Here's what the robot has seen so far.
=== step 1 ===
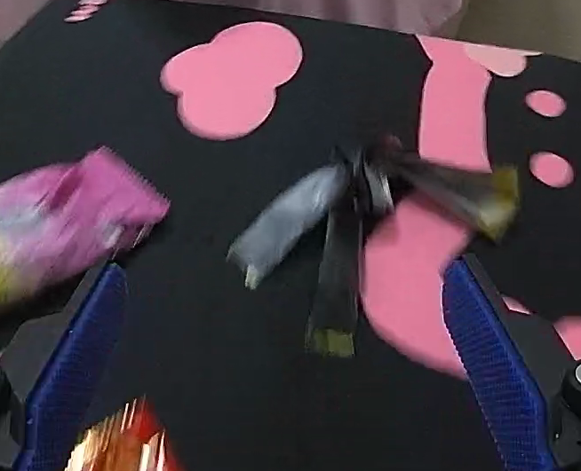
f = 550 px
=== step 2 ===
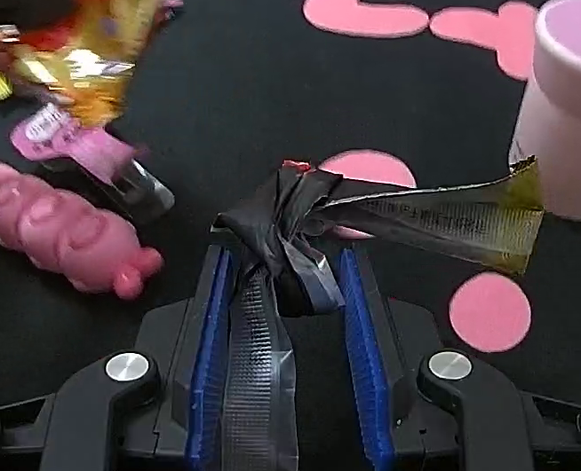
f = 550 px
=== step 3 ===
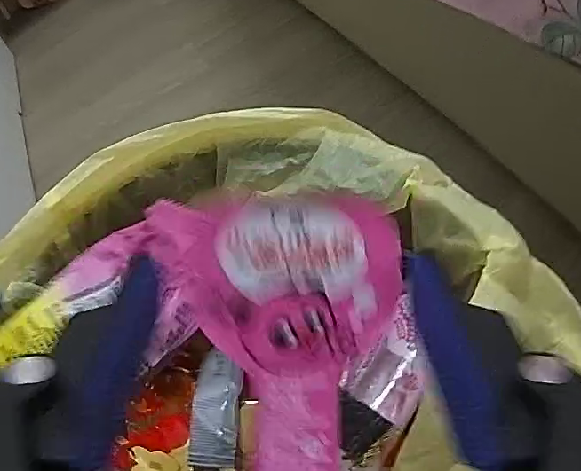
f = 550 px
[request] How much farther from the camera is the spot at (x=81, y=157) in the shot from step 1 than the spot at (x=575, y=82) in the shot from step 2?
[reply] 10.9 centimeters
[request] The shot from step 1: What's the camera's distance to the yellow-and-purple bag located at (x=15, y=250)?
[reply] 19.9 centimeters
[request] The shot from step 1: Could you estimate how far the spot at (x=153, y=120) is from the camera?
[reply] 26.7 centimeters
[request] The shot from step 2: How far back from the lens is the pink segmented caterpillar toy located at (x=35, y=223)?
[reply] 19.4 centimeters
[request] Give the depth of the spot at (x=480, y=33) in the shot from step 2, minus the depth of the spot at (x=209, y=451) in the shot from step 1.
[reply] 8.5 centimeters
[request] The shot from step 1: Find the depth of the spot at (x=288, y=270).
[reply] 21.5 centimeters
